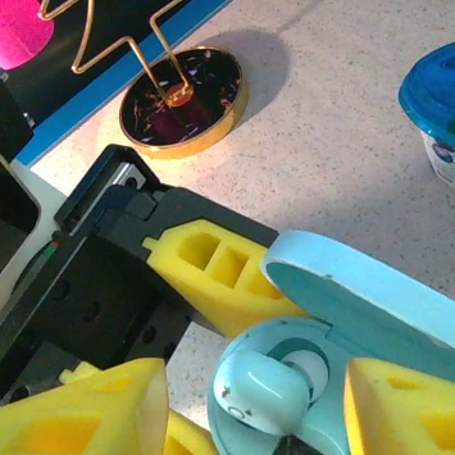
(1) After a horizontal flip of this frame, like a selfie preview, where would the light blue charging case @ [353, 330] appear: right or left?
Solution: left
(2) To centre the light blue charging case @ [353, 330] in view, should the wrist camera pan right or left?
Solution: right
